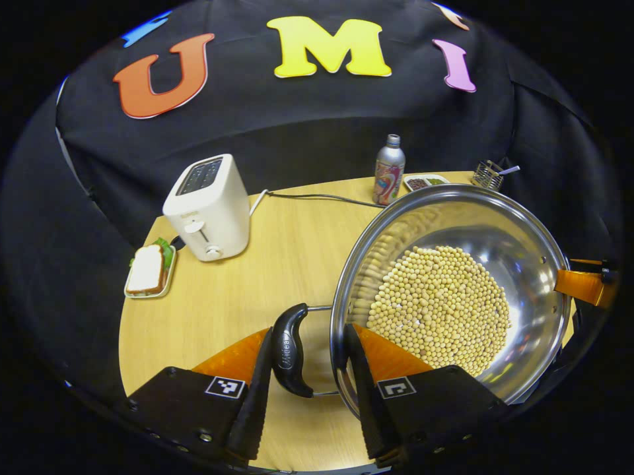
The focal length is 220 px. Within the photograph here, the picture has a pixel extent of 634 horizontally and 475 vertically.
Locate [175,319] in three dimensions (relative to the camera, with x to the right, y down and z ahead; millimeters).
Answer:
(-166, 108, 189)

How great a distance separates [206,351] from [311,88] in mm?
504

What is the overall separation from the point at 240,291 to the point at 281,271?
54 millimetres

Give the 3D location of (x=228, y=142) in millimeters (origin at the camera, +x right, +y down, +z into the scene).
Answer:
(-190, -232, 381)

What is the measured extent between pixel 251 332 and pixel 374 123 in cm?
48.6

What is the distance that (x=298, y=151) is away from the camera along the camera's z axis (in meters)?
0.430

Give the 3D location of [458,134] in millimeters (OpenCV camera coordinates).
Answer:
(389, -325, 418)

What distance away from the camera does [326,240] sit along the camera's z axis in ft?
0.867

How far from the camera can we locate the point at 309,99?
343 millimetres

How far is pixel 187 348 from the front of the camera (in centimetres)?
16.4

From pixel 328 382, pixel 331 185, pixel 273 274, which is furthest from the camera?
pixel 331 185

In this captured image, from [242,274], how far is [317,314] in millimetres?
102

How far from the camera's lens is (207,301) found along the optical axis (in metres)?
0.207

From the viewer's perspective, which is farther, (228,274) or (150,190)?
(150,190)

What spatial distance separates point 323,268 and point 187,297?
0.171 meters

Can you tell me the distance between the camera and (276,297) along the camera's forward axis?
0.692 ft

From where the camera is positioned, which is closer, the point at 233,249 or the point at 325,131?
the point at 233,249

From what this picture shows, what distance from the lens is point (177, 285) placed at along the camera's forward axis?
0.222m

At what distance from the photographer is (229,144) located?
38.6 cm

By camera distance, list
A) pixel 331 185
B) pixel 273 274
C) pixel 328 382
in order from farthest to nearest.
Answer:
1. pixel 331 185
2. pixel 273 274
3. pixel 328 382

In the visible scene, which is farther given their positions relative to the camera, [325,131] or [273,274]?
[325,131]

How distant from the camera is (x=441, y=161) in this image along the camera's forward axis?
0.483 m
